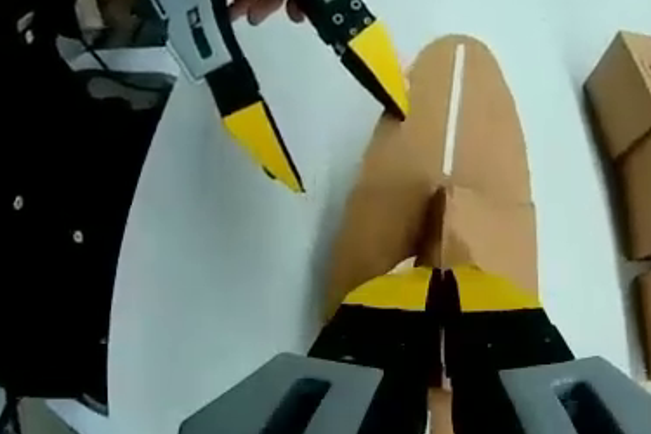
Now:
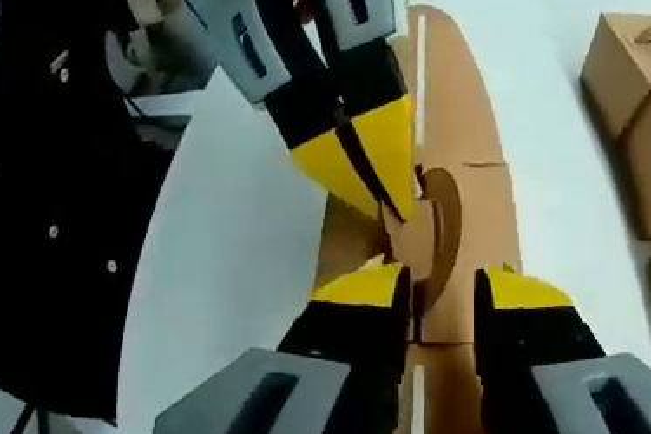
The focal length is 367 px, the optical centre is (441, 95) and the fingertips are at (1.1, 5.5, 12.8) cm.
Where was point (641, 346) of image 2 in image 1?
[616, 356]
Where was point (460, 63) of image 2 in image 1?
[500, 89]
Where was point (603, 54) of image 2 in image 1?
[614, 72]
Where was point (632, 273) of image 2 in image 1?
[617, 290]
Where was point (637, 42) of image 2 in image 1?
out of view
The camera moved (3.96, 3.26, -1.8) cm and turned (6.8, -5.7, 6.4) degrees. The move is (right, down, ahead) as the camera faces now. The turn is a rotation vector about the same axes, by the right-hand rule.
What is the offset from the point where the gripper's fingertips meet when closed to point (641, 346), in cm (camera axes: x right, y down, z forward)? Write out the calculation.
In image 1: (616, 356)
Lens distortion: too large to triangulate
Depth ≈ 18.0 cm
Right of the camera ≈ 13.8 cm
Down from the camera ≈ 17.3 cm
From the fingertips = (right, down, depth) - fingertips = (13.8, 17.3, 18.0) - (1.1, 5.5, 12.8) = (12.7, 11.8, 5.2) cm
Would closing now pinch that exact spot? no
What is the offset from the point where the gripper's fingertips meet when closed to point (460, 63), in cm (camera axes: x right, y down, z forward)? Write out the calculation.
In image 1: (500, 89)
Lens distortion: small
Corrected for the turn = (500, 89) rotated by (-6.8, 5.7, -6.4) degrees = (540, 124)
Shift in x = 540 - 460 = 80 px
Pixels from centre = 540 - 441 = 99 px
Depth = (focal length · move right - pixels from centre · move ahead) / shift = (367 · 3.96 - 99 · (-1.8)) / 80 = (1453.32 - (-178.2)) / 80 = 1631.52 / 80 = 20.4 cm
Right of the camera = (x - centre x) · depth / focal length = (460 - 441) · 20.4 / 367 = 1.1 cm
Down from the camera = (y - centre y) · depth / focal length = (63 - 95) · 20.4 / 367 = -1.8 cm
From the fingertips = (right, down, depth) - fingertips = (1.1, -1.8, 20.4) - (1.1, 5.5, 12.8) = (0.0, -7.3, 7.6) cm
Would closing now pinch that exact spot? no
